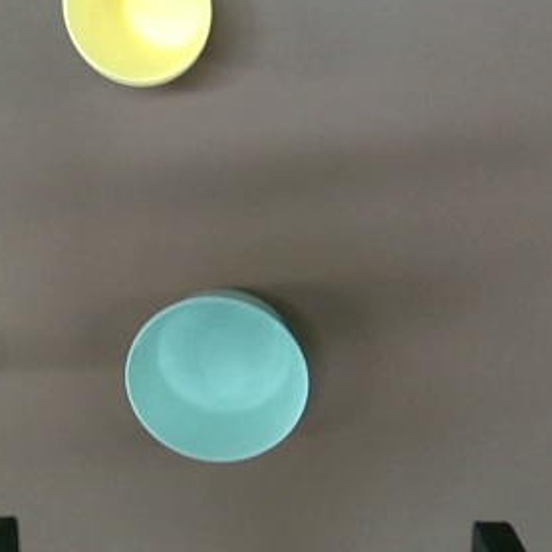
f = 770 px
Q: Check whether the width of the bowl located at (217, 376) is under 3 inches.
A: no
Q: Which of the two, the cup located at (136, 6) or the bowl located at (217, 376), is further from the camera? Use a full sentence.
A: Comparing the bowl located at (217, 376) and the cup located at (136, 6), the more distant object is the bowl.
